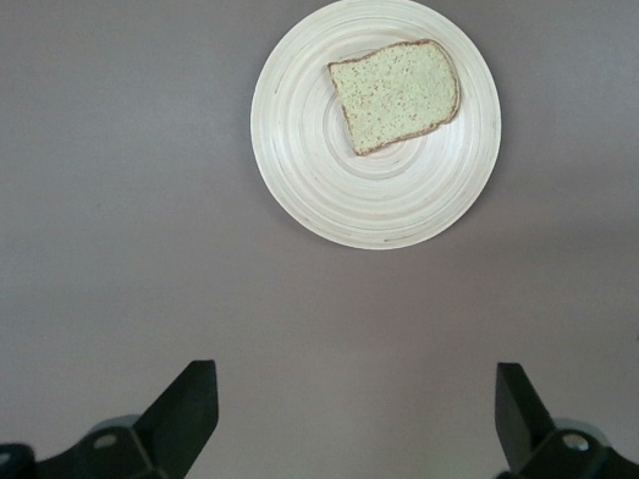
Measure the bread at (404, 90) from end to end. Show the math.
Real size ≈ 14.1 cm
Edge pixels: (343, 110), (455, 75)
Size in pixels = √((455 - 343)² + (110 - 75)²) = 117 px
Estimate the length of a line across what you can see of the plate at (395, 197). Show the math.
Real size ≈ 30.2 cm
Edge pixels: (251, 122), (500, 122)
Size in pixels = 500 - 251 = 249 px
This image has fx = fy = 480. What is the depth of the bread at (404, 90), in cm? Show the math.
Depth = focal length · real size / size in pixels = 480 · 14.1 / 117 = 57.8 cm
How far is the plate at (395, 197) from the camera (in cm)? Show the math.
Depth = focal length · real size / size in pixels = 480 · 30.2 / 249 = 58.2 cm
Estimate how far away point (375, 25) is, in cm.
56.4
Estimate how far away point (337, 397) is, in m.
0.67
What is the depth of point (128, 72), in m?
0.61
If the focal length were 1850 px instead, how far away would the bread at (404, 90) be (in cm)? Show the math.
Depth = focal length · real size / size in pixels = 1850 · 14.1 / 117 = 222.9 cm
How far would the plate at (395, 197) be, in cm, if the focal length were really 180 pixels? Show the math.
Depth = focal length · real size / size in pixels = 180 · 30.2 / 249 = 21.8 cm
